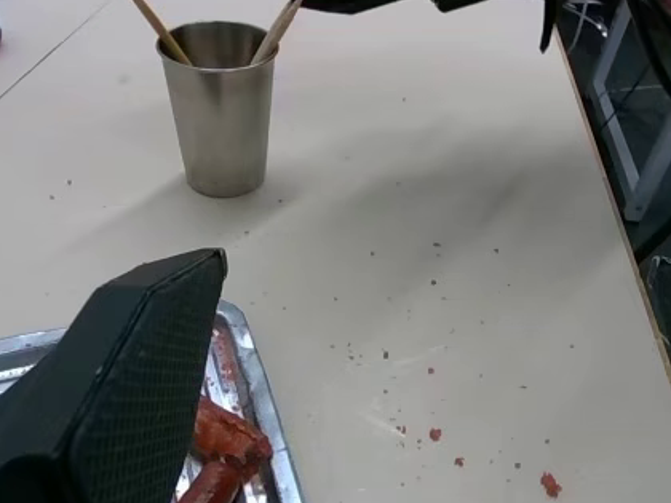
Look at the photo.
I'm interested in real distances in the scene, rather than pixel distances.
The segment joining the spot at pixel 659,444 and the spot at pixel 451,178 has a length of 21 cm.
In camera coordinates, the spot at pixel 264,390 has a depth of 26 cm.
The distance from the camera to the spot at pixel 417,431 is 26 cm.
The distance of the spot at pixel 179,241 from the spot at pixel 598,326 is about 22 cm.
